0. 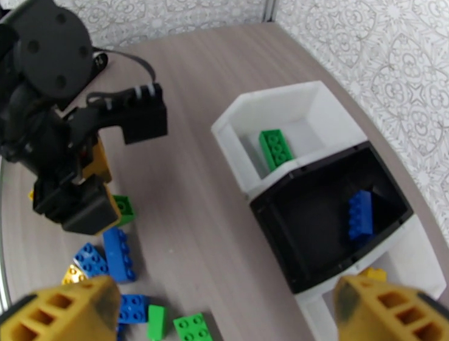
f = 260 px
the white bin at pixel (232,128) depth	35.5 centimetres
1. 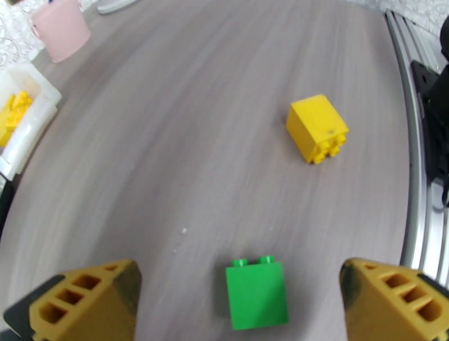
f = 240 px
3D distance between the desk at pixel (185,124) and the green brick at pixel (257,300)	15.3 centimetres
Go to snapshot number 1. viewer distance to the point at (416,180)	17.4 centimetres
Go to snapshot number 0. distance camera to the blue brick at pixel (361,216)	29.6 centimetres
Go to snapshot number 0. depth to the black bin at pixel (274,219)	27.5 centimetres
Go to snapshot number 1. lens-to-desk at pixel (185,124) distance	20.2 centimetres
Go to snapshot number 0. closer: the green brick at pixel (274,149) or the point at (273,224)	the point at (273,224)
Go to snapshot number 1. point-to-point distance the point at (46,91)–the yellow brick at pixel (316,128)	28.3 centimetres
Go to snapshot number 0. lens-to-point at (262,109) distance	35.1 centimetres
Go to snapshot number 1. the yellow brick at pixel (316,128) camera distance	15.8 centimetres
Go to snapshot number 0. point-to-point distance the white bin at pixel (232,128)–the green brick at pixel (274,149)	6.6 centimetres
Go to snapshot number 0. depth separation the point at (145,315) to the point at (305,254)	7.9 centimetres
